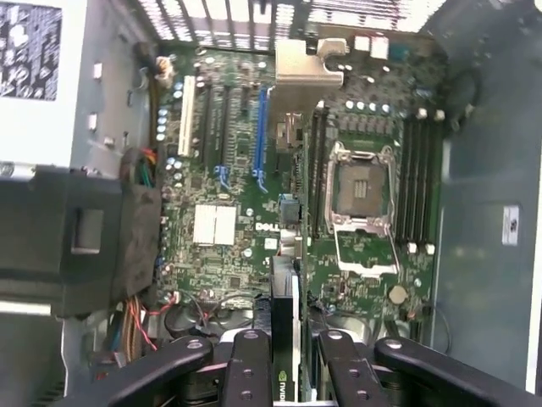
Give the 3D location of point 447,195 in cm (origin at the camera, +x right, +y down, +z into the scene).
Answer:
(19.5, -1.3, 36.5)

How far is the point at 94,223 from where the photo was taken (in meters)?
0.237

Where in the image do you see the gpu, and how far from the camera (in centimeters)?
[284,339], 13.1 centimeters

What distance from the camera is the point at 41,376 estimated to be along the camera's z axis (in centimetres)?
29.1

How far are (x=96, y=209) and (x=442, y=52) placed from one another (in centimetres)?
38.6

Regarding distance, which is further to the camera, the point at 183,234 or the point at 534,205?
the point at 183,234

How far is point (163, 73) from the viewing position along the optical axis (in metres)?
0.346

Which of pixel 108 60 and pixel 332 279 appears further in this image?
pixel 332 279

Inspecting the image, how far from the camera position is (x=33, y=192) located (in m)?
0.218

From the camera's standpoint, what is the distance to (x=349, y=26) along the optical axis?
1.116 ft

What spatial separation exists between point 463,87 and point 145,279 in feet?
1.237

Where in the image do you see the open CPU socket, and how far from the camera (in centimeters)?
(360, 190), 37.2 centimeters

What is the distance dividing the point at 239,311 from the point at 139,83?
0.260 metres

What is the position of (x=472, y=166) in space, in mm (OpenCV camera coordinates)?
(199, -40, 325)

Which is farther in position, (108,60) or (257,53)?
(257,53)

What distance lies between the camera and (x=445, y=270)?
1.164 feet

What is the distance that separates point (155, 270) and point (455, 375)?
1.063 ft

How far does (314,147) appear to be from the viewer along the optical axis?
0.372 m

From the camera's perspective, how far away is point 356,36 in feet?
1.148

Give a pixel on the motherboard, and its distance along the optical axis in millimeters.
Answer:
(229, 255), 368 millimeters
